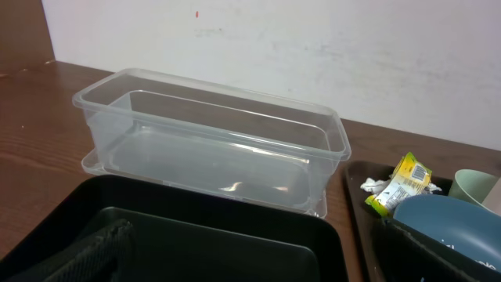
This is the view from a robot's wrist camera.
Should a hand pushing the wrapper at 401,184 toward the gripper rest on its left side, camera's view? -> no
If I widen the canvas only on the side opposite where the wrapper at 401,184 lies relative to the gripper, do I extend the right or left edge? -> left
